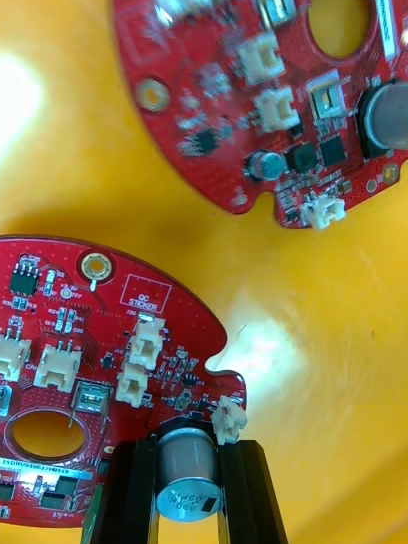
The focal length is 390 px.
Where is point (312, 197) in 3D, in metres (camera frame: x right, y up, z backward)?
(0.028, 0.019, -0.102)

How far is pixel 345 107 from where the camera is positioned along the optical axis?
98 millimetres

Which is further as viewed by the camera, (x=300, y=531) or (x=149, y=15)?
(x=300, y=531)

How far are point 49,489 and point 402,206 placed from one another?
13.1cm

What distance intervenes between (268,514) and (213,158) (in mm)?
77

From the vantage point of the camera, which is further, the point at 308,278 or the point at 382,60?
the point at 308,278

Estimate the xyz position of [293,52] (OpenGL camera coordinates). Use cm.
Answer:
(2.0, 5.0, -8.8)

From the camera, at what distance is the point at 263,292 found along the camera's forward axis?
0.122 meters

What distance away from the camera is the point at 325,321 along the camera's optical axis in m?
0.131

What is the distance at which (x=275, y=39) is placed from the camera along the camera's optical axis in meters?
0.082

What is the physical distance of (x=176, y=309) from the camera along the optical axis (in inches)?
3.54

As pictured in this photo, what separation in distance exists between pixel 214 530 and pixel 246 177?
0.467 ft

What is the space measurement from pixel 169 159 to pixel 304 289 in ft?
0.203

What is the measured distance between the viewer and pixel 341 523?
0.173 m

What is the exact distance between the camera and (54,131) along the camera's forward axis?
3.65 inches

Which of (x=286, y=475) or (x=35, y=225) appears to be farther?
(x=286, y=475)

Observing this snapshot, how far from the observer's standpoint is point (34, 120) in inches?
3.58
